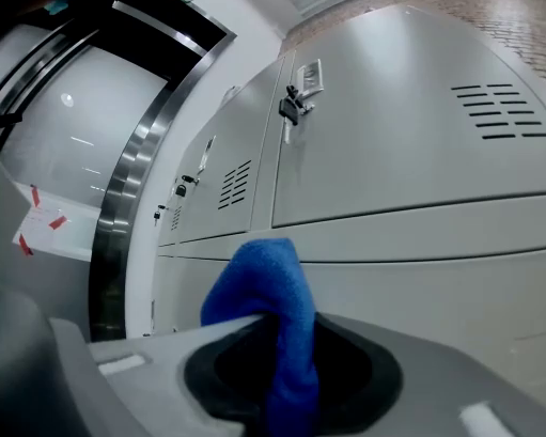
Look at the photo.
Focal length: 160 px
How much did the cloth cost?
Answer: The photo can't show its price.
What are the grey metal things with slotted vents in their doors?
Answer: Lockers
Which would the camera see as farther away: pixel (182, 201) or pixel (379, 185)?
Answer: pixel (182, 201)
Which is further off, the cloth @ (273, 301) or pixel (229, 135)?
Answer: pixel (229, 135)
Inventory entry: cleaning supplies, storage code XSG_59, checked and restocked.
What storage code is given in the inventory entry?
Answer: XSG_59
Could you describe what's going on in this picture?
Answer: A gripper in the foreground is holding a blue cloth in front of a row of grey metal lockers, some with keys hanging from their locks. On the left is a dark, shiny metal frame with glass, and a sheet of white paper held up by red tape.
